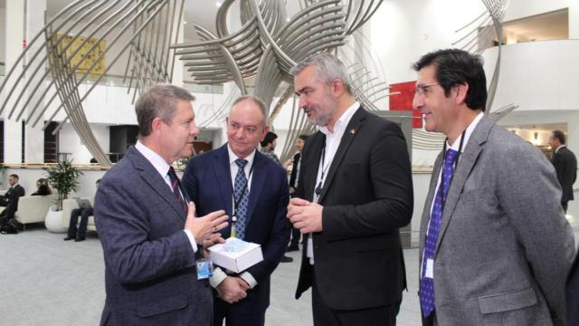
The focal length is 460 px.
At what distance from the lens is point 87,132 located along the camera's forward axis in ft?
20.6

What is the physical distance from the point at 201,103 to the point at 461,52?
17.4 meters

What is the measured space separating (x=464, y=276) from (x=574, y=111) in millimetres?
13402

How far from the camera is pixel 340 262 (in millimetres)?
1653

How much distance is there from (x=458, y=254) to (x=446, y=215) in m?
0.12

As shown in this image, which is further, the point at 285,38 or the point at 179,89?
the point at 285,38

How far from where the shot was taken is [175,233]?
1446mm

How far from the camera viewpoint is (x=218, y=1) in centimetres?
1705

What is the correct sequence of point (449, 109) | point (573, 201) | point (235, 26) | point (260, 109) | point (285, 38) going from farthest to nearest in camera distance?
point (235, 26), point (573, 201), point (285, 38), point (260, 109), point (449, 109)

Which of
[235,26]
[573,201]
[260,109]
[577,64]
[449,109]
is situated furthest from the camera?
[235,26]

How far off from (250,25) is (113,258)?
14.0ft

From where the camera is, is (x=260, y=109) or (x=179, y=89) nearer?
(x=179, y=89)

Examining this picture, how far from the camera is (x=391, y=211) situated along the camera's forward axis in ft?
5.14

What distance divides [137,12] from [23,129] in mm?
11853

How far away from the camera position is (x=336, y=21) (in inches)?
202

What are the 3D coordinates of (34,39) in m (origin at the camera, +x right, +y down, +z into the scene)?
(-2.51, -1.22, 4.55)

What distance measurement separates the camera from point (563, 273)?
131 cm

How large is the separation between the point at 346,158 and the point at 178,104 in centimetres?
62

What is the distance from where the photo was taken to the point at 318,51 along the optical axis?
17.4ft

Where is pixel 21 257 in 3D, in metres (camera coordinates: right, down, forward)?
(-3.68, 1.30, 6.32)

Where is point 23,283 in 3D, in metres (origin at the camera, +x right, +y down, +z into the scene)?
(-2.86, 1.30, 4.97)

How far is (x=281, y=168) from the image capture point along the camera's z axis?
205cm

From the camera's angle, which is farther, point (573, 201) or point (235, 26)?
point (235, 26)
